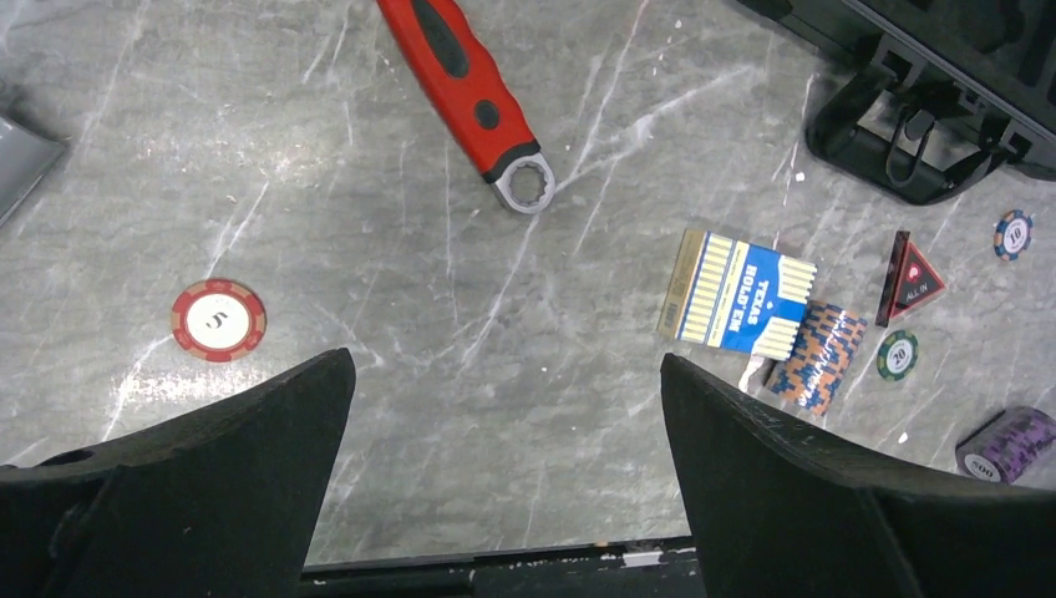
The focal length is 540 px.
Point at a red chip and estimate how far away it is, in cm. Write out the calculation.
Position in the image: (218, 310)
Opposite edges: (218, 279), (218, 361)
Size in pixels = 361 - 279 = 82 px
True size ~ 4.0 cm
Depth = focal length * true size / size in pixels = 540 * 4.0 / 82 = 26.3 cm
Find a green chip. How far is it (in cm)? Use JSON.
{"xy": [895, 358], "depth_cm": 40.7}
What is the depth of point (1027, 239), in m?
0.429
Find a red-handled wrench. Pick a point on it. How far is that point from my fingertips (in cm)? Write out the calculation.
Where the fingertips would meet: at (504, 365), depth ~ 14.9 cm
Red-handled wrench: at (452, 62), depth ~ 25.1 cm
Ahead = object depth - fingertip depth = 25.1 - 14.9 = 10.2 cm
Right of the fingertips ~ -2.8 cm
Down from the fingertips ~ -13.0 cm
Total distance = sqrt(ahead**2 + right**2 + down**2) = sqrt(10.2**2 + (-2.8)**2 + (-13.0)**2) = 16.8 cm
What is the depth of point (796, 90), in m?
0.333
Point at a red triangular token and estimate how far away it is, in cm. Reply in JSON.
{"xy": [914, 283], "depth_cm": 38.8}
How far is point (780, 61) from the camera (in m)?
0.326
